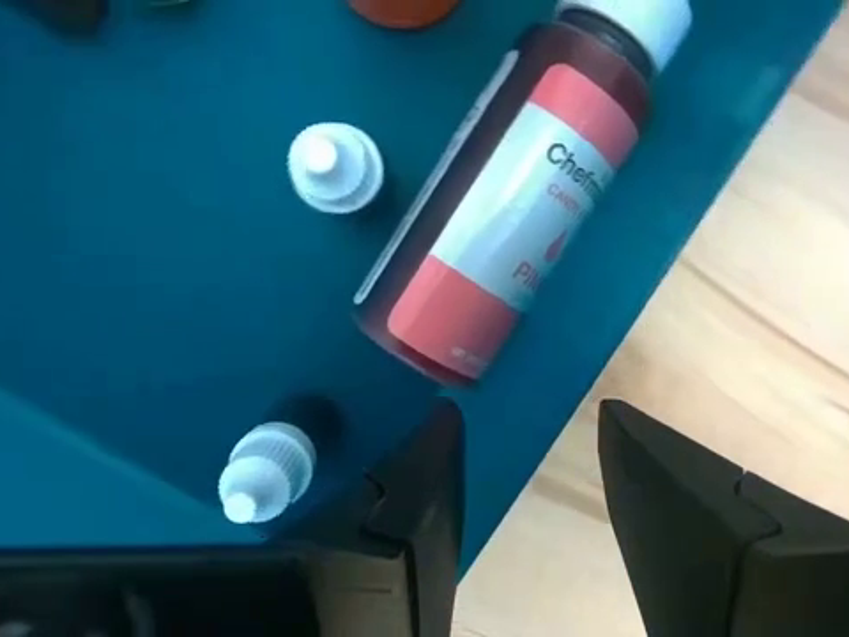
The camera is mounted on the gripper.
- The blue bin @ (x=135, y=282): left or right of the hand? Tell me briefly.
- Left, no doubt.
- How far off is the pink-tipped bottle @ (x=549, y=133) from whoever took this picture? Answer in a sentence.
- Its depth is about 11.4 cm.
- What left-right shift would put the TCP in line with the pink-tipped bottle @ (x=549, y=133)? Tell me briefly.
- For the pink-tipped bottle @ (x=549, y=133): 0.4 cm to the right.
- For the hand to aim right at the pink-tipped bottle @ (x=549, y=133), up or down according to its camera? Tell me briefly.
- Up, in the camera frame.
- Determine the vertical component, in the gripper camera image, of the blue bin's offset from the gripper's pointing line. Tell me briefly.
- 1.3 cm up relative to the gripper axis.
